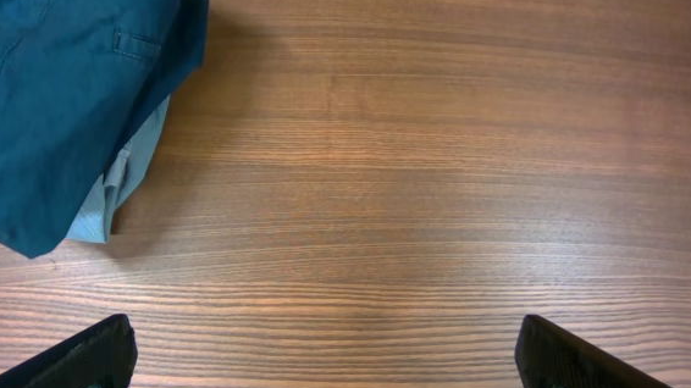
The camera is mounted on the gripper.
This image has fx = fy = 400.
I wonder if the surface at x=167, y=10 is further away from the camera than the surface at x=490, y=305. no
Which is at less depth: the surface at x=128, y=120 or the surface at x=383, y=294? surface at x=128, y=120
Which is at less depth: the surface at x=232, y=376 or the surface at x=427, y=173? surface at x=232, y=376
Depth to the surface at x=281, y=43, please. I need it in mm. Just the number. 427
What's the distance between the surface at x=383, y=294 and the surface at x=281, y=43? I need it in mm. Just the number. 288
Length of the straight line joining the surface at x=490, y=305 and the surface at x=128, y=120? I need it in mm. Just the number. 380
